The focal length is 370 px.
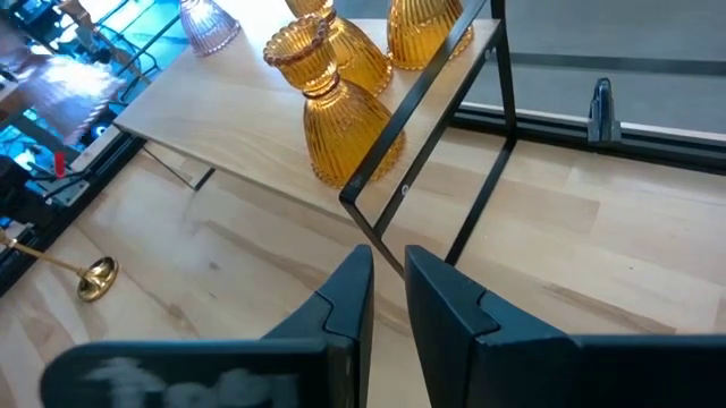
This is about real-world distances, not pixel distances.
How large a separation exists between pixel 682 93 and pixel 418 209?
1415mm

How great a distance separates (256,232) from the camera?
459mm

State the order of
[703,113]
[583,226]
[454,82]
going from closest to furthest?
1. [454,82]
2. [583,226]
3. [703,113]

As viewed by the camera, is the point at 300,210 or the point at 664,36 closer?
the point at 300,210

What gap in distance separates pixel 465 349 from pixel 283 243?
0.39 metres

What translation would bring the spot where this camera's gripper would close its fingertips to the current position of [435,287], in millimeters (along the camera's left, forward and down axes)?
(-5, -31, 0)

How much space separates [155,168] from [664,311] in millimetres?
698

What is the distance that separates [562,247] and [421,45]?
0.674 ft

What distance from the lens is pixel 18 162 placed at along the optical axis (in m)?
0.59

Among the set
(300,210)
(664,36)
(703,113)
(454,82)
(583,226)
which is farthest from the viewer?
(664,36)

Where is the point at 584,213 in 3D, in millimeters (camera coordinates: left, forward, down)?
(-197, 323, 12)

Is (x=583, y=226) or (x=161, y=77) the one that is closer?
(x=583, y=226)

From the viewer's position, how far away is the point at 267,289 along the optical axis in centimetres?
40.6

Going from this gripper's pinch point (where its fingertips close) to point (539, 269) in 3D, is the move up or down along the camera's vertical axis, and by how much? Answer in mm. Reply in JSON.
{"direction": "down", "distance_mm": 40}

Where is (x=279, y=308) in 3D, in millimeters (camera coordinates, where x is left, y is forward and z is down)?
(86, 386, 114)

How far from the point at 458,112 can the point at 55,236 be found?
692mm

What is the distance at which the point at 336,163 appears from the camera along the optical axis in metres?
0.24

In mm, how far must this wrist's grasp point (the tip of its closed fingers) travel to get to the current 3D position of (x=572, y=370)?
71

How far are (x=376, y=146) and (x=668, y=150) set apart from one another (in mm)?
276

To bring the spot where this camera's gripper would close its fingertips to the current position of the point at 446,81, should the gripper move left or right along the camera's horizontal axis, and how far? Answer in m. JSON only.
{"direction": "right", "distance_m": 0.051}

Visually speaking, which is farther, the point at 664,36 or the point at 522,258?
the point at 664,36

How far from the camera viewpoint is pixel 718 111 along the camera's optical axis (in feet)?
3.87

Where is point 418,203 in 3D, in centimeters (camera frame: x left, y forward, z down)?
(-6.0, 39.4, 0.3)

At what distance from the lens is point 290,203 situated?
18.31 inches

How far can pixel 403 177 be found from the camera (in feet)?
0.76

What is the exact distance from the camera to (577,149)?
357mm

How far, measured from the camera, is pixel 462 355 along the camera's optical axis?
0.218 ft
